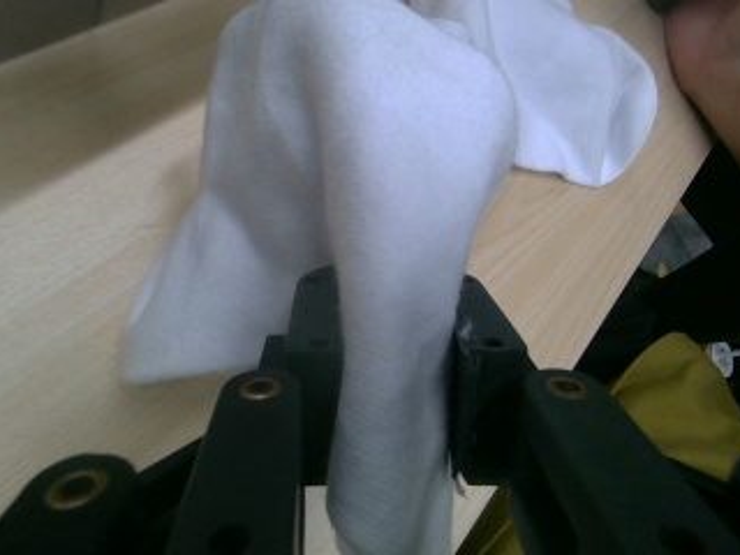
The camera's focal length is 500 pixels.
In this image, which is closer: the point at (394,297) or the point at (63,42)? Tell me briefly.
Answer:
Looks like the point at (394,297).
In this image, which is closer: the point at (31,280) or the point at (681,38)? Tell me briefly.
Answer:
Looks like the point at (31,280).
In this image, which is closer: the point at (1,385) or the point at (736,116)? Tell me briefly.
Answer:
Looks like the point at (1,385).
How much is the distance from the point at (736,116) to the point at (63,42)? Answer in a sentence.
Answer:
It comes to 36.9 cm.
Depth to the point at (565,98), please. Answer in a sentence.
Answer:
The depth is 24.3 cm.
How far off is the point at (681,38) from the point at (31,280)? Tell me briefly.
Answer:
39.0 cm
